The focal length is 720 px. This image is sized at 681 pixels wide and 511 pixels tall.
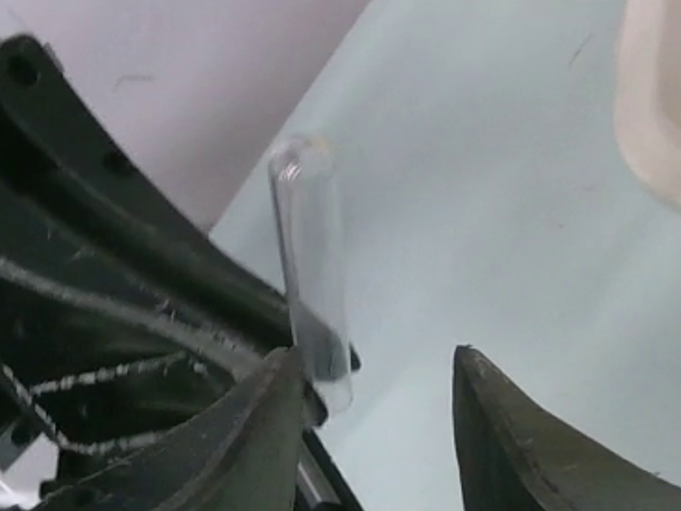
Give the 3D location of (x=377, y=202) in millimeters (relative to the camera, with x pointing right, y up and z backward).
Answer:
(28, 40, -548)

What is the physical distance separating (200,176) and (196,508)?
67.8 cm

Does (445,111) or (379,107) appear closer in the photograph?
(445,111)

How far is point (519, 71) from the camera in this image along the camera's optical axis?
495mm

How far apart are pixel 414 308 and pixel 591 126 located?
162 mm

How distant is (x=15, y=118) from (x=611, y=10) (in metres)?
0.395

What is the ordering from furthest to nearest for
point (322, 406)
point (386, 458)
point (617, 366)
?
point (386, 458)
point (617, 366)
point (322, 406)

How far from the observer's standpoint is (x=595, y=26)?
46.3 cm

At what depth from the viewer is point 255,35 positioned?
0.678 metres

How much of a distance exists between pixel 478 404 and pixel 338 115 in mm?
536

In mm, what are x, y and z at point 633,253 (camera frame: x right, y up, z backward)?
(160, 1, -385)

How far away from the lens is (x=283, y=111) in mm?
730

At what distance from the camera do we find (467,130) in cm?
50.8

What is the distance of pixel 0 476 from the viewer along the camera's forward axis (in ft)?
1.342

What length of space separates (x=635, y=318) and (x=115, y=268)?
0.291m

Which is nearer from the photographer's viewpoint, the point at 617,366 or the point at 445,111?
the point at 617,366

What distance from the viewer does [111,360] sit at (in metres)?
0.178

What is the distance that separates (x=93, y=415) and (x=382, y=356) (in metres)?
0.316

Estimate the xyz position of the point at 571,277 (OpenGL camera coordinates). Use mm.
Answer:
(133, -13, -408)

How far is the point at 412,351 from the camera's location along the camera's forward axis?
1.545 feet

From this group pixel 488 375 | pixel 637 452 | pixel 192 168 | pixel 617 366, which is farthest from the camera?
pixel 192 168

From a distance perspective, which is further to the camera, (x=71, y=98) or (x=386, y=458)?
(x=386, y=458)

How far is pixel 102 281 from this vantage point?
6.61 inches
